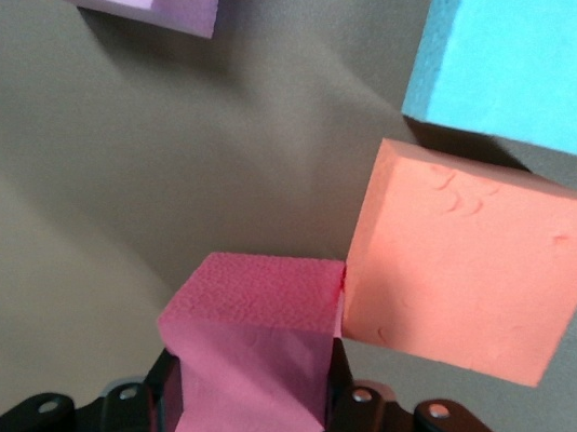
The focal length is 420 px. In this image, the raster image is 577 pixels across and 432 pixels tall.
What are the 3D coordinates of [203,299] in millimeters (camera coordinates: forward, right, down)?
(142, -29, 28)

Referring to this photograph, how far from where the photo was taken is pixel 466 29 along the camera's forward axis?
0.105 m

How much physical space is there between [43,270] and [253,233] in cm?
11.3

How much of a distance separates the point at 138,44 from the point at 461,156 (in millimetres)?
142

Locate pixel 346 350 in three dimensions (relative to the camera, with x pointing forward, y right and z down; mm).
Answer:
(200, 27, 64)

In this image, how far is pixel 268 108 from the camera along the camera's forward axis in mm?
175

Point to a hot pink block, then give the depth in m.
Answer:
(252, 365), 0.132 m

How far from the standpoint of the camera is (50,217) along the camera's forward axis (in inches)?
7.97

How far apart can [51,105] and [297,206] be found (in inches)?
4.77

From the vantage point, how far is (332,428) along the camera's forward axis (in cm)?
9.6

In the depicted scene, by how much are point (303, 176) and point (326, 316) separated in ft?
0.225

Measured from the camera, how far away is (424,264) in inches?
4.81

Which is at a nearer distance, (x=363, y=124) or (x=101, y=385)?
(x=363, y=124)

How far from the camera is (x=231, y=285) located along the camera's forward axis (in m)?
0.153

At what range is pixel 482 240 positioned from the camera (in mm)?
118

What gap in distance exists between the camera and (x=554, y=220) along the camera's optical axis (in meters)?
0.114

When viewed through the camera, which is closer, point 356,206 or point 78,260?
point 356,206

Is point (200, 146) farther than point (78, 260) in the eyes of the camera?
No
